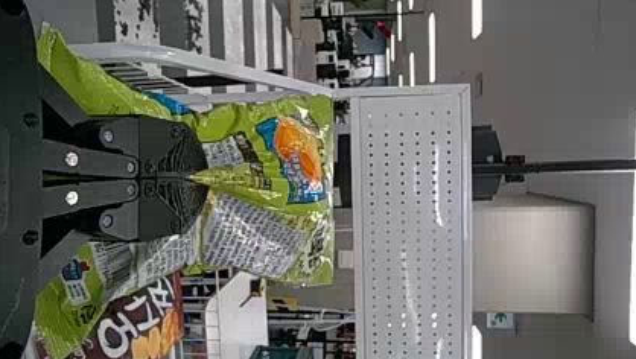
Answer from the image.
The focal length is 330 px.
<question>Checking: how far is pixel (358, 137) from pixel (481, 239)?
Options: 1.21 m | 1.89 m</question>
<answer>1.89 m</answer>
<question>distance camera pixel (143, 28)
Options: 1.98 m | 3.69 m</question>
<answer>1.98 m</answer>
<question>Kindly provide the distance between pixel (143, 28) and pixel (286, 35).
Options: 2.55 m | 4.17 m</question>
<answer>4.17 m</answer>
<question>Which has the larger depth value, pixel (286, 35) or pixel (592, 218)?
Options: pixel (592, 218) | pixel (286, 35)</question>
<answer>pixel (286, 35)</answer>
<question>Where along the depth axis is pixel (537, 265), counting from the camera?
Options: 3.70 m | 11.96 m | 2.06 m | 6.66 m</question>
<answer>2.06 m</answer>
